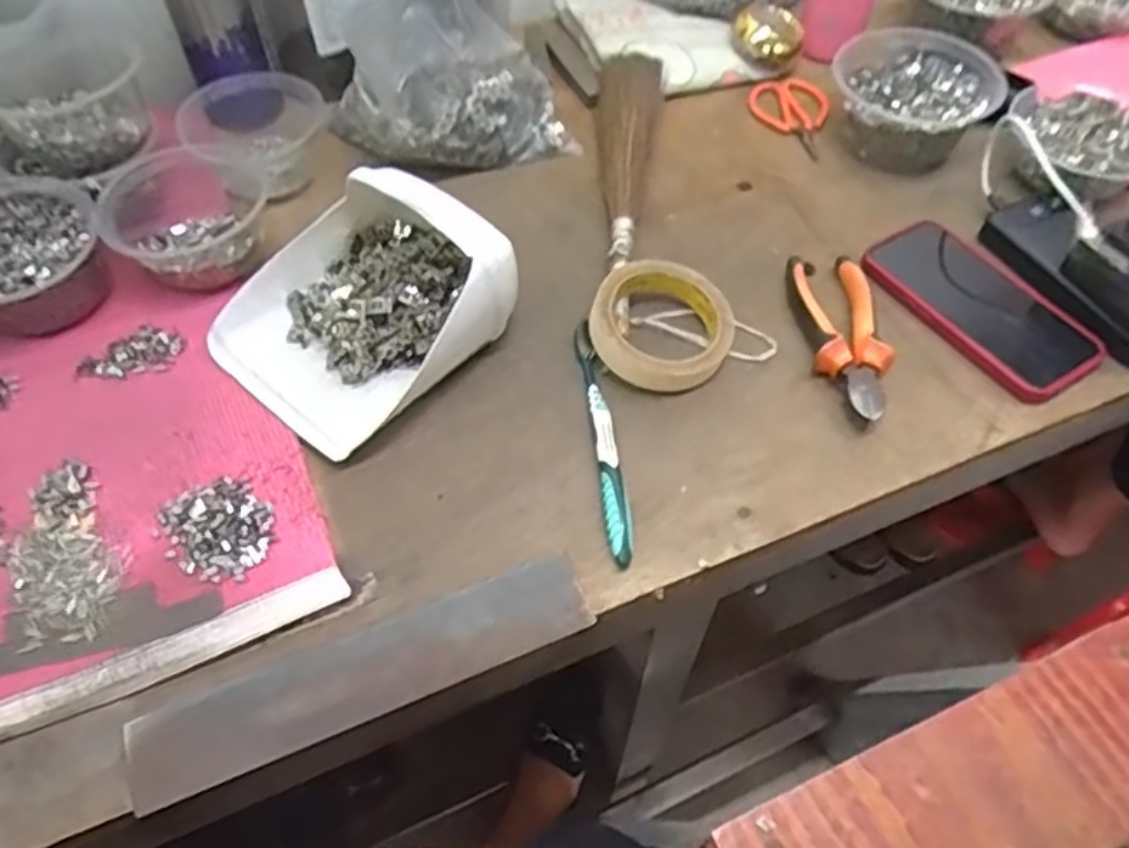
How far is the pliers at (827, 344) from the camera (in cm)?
56.4
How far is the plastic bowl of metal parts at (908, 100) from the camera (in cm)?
68.4
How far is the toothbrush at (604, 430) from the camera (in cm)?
52.2
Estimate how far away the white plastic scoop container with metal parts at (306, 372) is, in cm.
53.9
